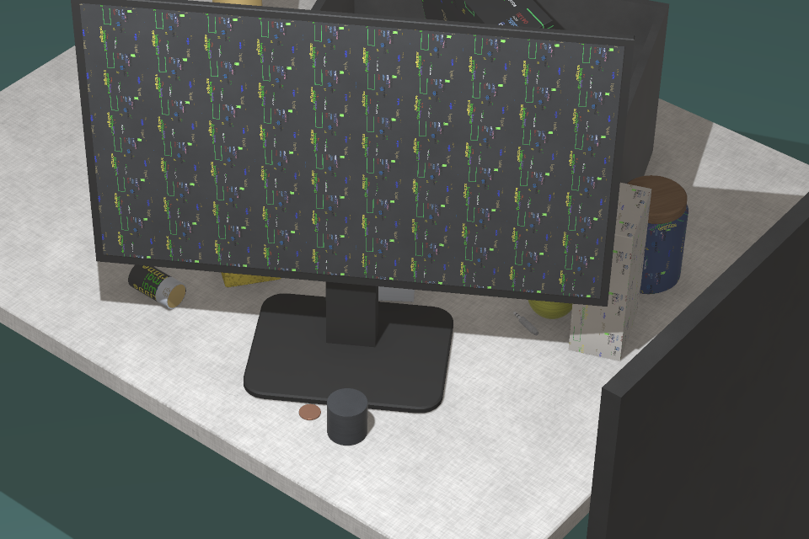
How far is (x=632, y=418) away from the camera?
1.922 m

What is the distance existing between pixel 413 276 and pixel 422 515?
264 millimetres

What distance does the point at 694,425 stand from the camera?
2.060 m

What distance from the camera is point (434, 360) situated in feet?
7.964

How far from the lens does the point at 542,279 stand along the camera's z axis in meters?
2.337

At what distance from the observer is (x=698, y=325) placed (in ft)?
6.418

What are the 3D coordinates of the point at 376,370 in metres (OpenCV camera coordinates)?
(-0.031, 0.111, 2.414)

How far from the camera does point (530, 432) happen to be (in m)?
2.358

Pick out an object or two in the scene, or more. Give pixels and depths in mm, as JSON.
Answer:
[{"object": "plug", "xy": [527, 324], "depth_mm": 2480}, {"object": "coin", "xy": [309, 412], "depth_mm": 2373}]

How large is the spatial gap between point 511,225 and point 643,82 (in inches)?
12.62

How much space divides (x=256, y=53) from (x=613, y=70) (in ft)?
1.169

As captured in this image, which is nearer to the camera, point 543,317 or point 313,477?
point 313,477

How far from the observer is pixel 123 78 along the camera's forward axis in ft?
7.319

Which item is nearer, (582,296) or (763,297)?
(763,297)

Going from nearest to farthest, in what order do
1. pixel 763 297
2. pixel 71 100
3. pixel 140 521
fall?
pixel 763 297, pixel 71 100, pixel 140 521

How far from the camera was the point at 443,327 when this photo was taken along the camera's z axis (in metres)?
2.470

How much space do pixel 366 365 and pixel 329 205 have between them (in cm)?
21.1

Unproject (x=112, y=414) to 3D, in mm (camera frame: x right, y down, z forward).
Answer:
(-435, 217, 3264)
